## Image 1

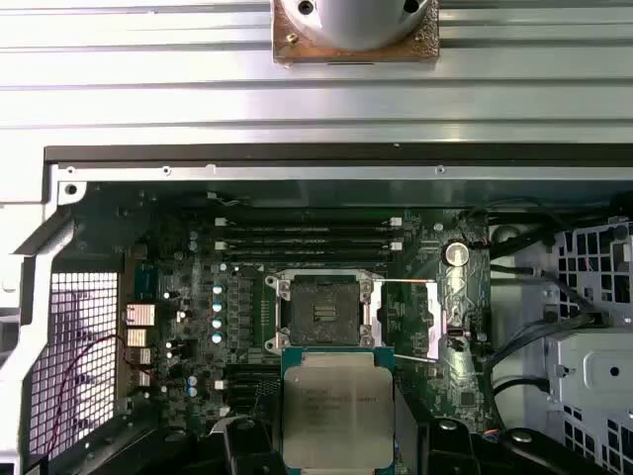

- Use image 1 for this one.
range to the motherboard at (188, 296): 34.1 cm
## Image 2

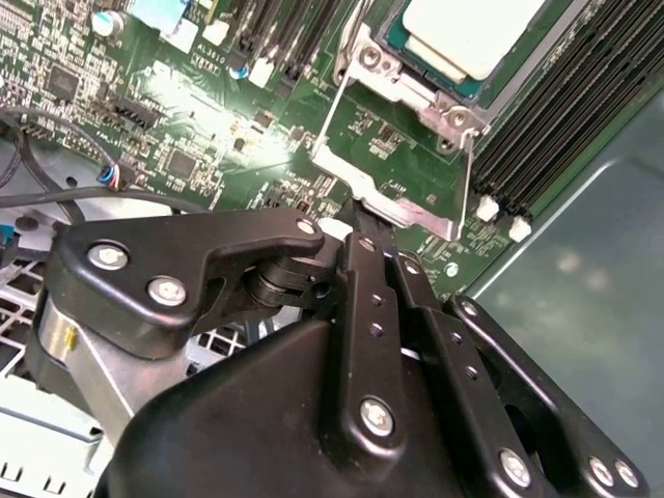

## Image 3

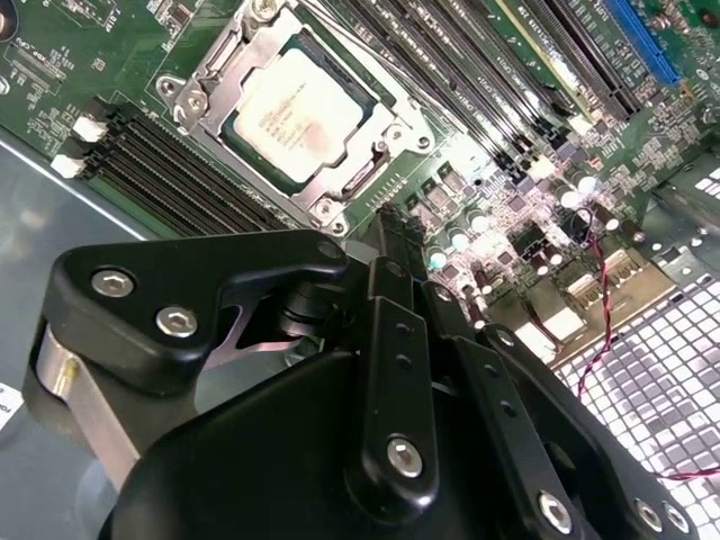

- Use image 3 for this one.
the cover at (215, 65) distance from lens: 17.3 cm
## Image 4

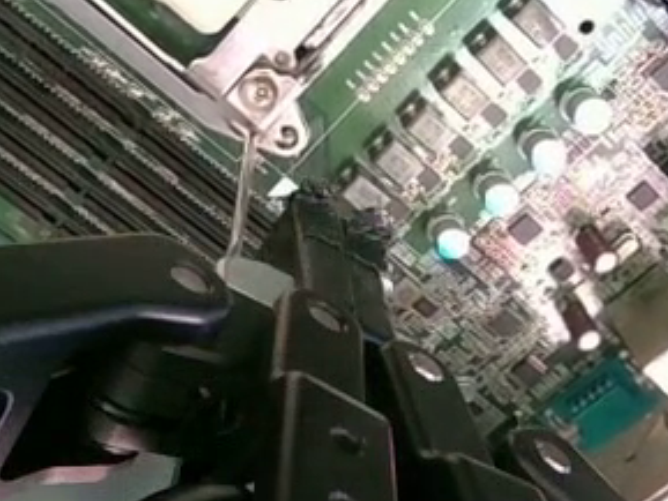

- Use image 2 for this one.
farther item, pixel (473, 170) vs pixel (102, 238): pixel (473, 170)
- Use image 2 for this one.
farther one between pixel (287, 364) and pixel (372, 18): pixel (372, 18)
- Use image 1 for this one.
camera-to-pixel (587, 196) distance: 29.5 cm
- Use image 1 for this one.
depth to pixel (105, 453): 27.2 cm
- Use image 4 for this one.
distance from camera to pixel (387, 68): 20.4 cm
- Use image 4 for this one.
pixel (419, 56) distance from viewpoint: 20.4 cm
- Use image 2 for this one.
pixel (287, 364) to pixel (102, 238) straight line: 4.0 cm
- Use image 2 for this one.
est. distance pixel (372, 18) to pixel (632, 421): 16.8 cm
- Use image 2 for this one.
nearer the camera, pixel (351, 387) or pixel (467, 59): pixel (351, 387)
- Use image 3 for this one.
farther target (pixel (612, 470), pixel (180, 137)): pixel (180, 137)
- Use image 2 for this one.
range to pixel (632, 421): 12.8 cm
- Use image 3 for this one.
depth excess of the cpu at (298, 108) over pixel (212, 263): 9.1 cm
